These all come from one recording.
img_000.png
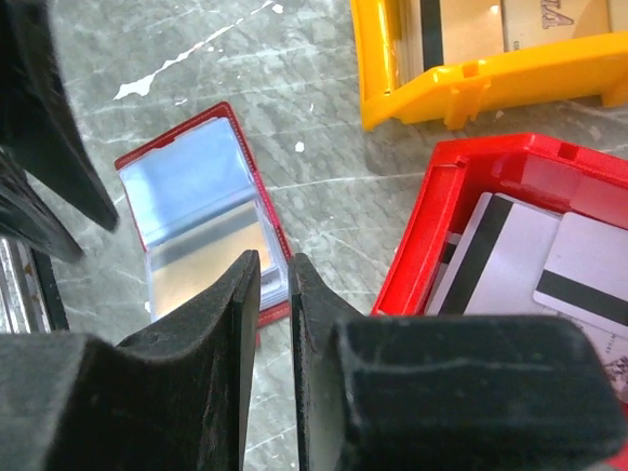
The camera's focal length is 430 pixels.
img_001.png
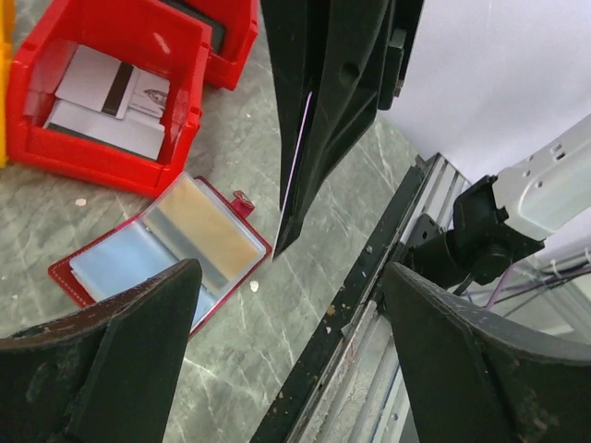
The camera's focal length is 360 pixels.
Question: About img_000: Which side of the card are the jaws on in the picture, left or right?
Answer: left

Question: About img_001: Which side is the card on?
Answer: left

